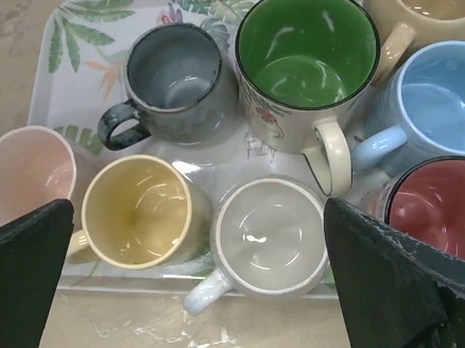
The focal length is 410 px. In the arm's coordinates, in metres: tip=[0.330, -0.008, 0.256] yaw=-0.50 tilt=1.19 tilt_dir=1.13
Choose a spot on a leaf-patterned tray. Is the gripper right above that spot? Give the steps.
Leaf-patterned tray: at (87, 29)
Spot straight below the gripper: (245, 255)
Gap right in the image ≈ -0.169 m
Gap up in the image ≈ 0.245 m
Image right, in the arm's axes = (cos(yaw), sin(yaw)) = (cos(-0.50), sin(-0.50)) = (0.878, -0.479)
Image up, in the arm's axes = (-sin(yaw), cos(yaw)) = (0.479, 0.878)
Move = gap right × image right + gap up × image up = -0.169 × (0.878, -0.479) + 0.245 × (0.479, 0.878) = (-0.031, 0.296) m
Goal = tip + move = (0.330, -0.008) + (-0.031, 0.296) = (0.299, 0.288) m
Length of the move = √((-0.031)² + 0.296²) = 0.298 m
Lined up (within 0.02 m)? 0.298 ≥ 0.02, so no
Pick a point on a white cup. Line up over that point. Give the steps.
White cup: at (268, 236)
Spot straight below the gripper: (245, 255)
Gap right in the image ≈ 0.020 m
Gap up in the image ≈ 0.015 m
Image right, in the arm's axes = (cos(yaw), sin(yaw)) = (cos(-0.50), sin(-0.50)) = (0.878, -0.479)
Image up, in the arm's axes = (-sin(yaw), cos(yaw)) = (0.479, 0.878)
Move = gap right × image right + gap up × image up = 0.020 × (0.878, -0.479) + 0.015 × (0.479, 0.878) = (0.025, 0.004) m
Goal = tip + move = (0.330, -0.008) + (0.025, 0.004) = (0.355, -0.004) m
Length of the move = √(0.025² + 0.004²) = 0.025 m
Lined up before the move (within 0.02 m)? 0.025 ≥ 0.02, so no
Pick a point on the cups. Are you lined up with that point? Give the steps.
Cups: at (305, 50)
Spot straight below the gripper: (245, 255)
Gap right in the image ≈ 0.062 m
Gap up in the image ≈ 0.176 m
Image right, in the arm's axes = (cos(yaw), sin(yaw)) = (cos(-0.50), sin(-0.50)) = (0.878, -0.479)
Image up, in the arm's axes = (-sin(yaw), cos(yaw)) = (0.479, 0.878)
Move = gap right × image right + gap up × image up = 0.062 × (0.878, -0.479) + 0.176 × (0.479, 0.878) = (0.139, 0.125) m
Goal = tip + move = (0.330, -0.008) + (0.139, 0.125) = (0.469, 0.117) m
Length of the move = √(0.139² + 0.125²) = 0.187 m
Lined up (within 0.02 m)? 0.187 ≥ 0.02, so no
